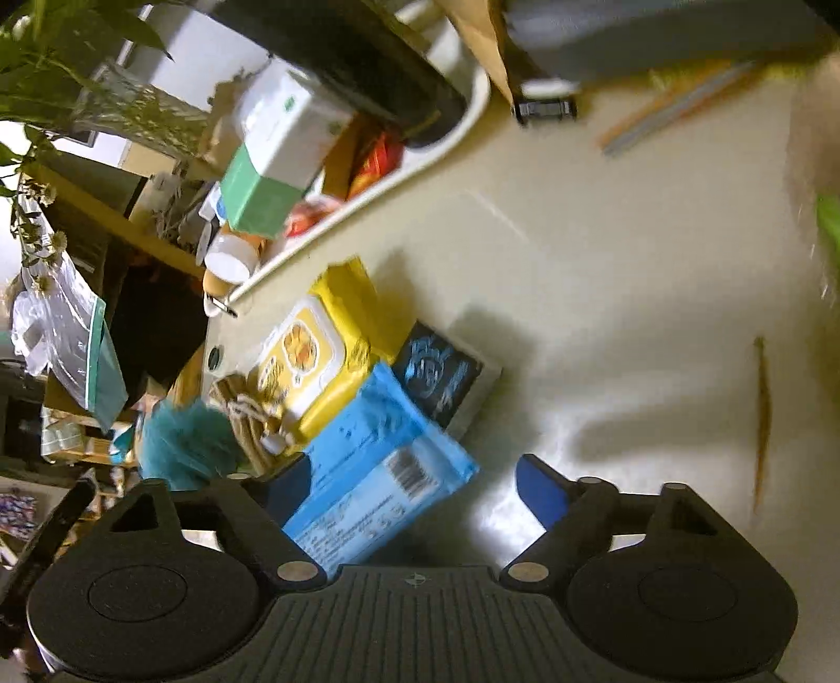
> Would it be false to say the blue wipes pack at (378, 473) is to the right of the tan drawstring pouch from the camera's view?
no
> From which side of the photo should a sideways-moving cover start so that the tan drawstring pouch stays visible longer than the blue wipes pack at (378, 473), left or right?
right
